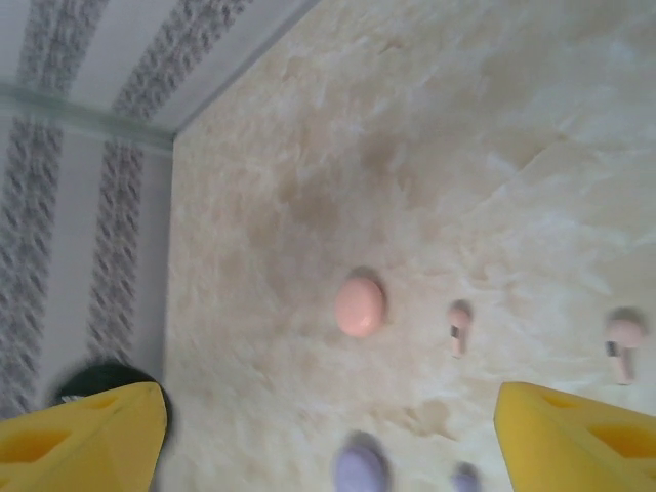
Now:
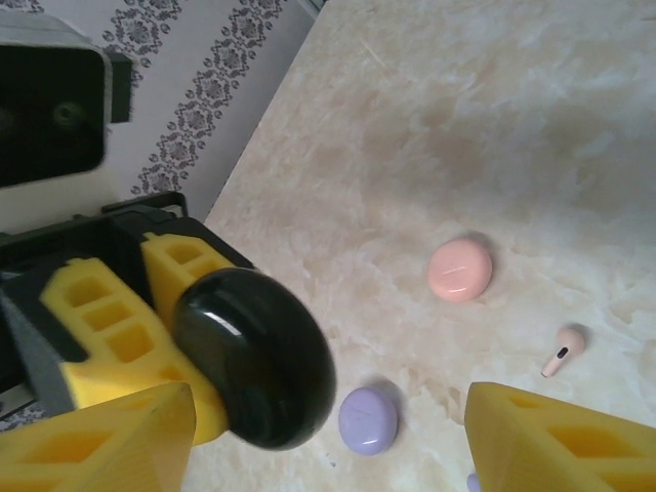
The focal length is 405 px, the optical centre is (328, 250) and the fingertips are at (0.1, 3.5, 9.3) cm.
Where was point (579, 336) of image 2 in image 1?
[460, 311]
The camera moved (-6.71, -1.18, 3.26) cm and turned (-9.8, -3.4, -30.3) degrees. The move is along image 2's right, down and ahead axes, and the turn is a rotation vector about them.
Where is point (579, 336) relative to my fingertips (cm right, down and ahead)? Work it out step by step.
Same point in image 1: (460, 311)
Lens distortion: small
Without the rotation = (460, 311) rotated by (9.8, 3.4, 30.3) degrees = (451, 309)
Parallax in x = 451 - 579 = -128 px
Pixels from centre = 451 - 328 = 123 px
Depth = (focal length * move right - pixels from centre * move ahead) / parallax = (405 * (-6.71) - 123 * 3.26) / (-128) = (-2717.55 - 400.98) / (-128) = -3118.53 / (-128) = 24.4 cm
Right of the camera ≈ 15.4 cm
Down from the camera ≈ 5.3 cm
From the fingertips = (right, down, depth) - fingertips = (15.4, 5.3, 24.4) - (0.1, 3.5, 9.3) = (15.3, 1.8, 15.1) cm
Between the fingers? no
